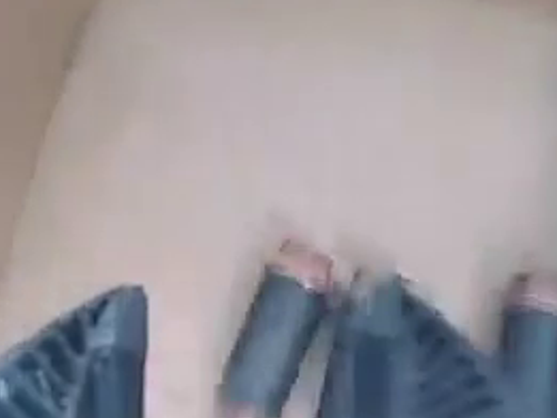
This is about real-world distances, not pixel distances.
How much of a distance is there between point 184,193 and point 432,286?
0.07 metres

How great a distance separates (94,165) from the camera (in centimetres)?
27.6

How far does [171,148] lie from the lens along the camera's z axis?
27.3 centimetres

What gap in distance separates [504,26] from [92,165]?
0.402ft

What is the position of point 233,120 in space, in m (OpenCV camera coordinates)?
(-0.013, -0.025, 0.272)

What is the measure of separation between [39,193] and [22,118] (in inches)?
0.99

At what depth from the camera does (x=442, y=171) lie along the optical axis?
260mm

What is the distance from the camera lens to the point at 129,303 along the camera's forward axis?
0.12 meters

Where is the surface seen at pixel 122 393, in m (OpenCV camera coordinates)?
(-0.019, 0.023, 0.120)

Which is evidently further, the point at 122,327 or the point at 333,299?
the point at 333,299

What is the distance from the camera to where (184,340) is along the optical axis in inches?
10.39

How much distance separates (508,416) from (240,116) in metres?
0.18

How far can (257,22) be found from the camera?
0.28 metres

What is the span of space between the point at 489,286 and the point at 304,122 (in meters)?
0.07

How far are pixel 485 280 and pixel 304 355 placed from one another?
0.05 m

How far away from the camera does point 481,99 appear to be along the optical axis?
0.26 meters

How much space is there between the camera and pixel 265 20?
0.903ft

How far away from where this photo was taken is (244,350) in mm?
247

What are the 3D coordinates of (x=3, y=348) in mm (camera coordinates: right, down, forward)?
(-76, 38, 269)
